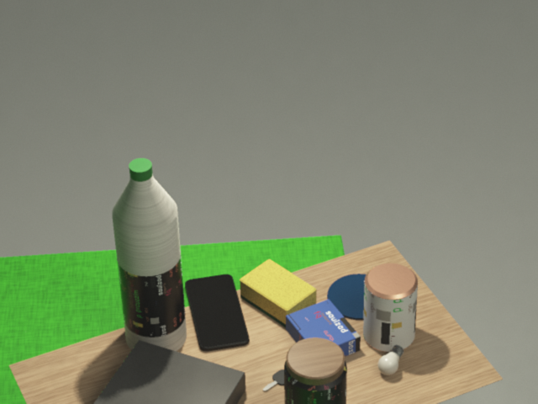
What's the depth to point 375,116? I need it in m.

3.93

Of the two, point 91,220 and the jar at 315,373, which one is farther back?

point 91,220

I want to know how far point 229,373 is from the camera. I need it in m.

2.05

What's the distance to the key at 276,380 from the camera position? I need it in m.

2.09

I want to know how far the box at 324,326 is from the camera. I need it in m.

2.13

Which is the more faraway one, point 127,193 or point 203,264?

point 203,264

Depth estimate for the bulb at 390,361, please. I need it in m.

2.08

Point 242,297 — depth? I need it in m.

2.22

